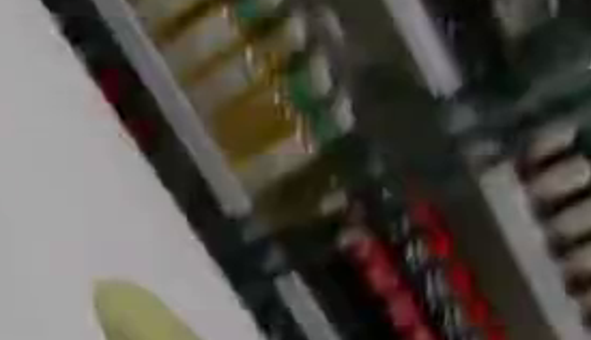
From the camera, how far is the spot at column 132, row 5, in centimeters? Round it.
Its depth is about 105 centimeters.
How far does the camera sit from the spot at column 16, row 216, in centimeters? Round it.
It's about 34 centimeters away.
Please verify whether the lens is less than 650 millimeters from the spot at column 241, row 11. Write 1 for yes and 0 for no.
0
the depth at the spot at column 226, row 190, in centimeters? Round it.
Around 112 centimeters.
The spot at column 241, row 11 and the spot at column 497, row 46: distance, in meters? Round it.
0.39 meters or so.
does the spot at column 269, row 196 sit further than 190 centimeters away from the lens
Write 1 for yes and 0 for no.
0
